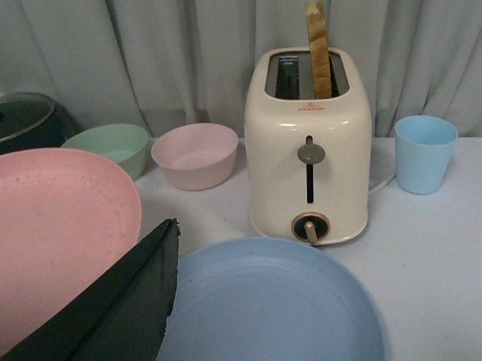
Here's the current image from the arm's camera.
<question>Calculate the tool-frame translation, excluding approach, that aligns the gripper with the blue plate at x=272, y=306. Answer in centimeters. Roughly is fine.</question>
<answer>3 left, 25 down</answer>
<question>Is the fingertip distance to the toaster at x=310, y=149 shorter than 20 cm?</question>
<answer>no</answer>
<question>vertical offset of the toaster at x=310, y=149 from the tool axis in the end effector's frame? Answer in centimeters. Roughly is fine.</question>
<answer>11 down</answer>
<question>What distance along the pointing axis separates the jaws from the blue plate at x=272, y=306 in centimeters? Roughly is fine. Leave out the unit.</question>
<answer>16</answer>
